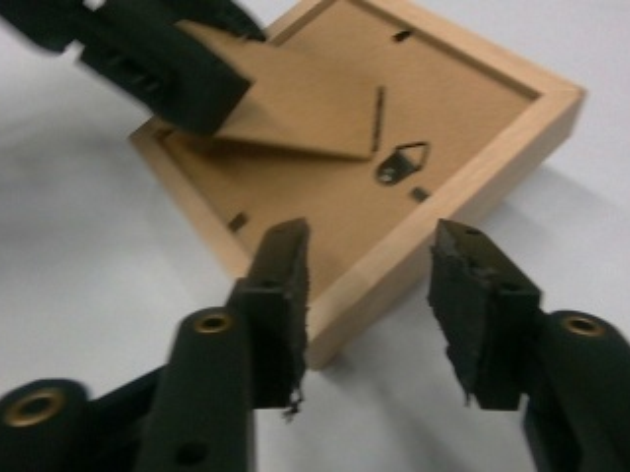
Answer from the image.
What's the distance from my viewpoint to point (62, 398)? About 0.058 metres
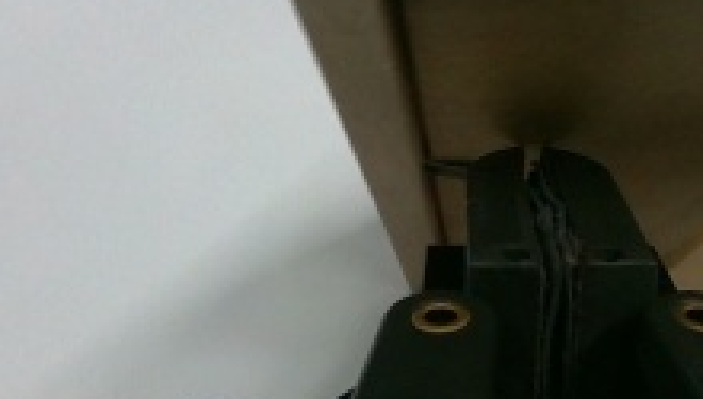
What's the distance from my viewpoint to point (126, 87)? About 0.223 metres
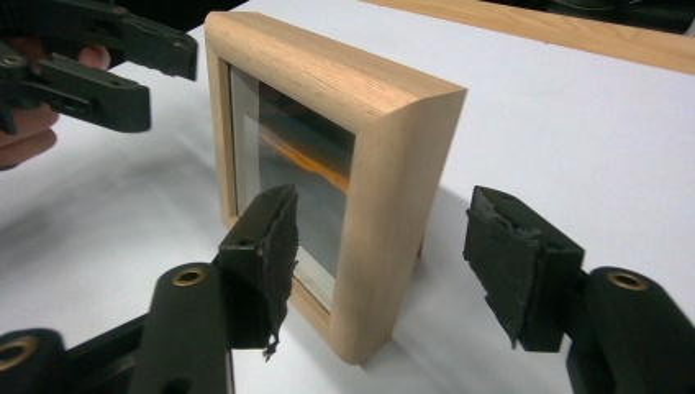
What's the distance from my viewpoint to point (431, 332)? About 0.168 metres
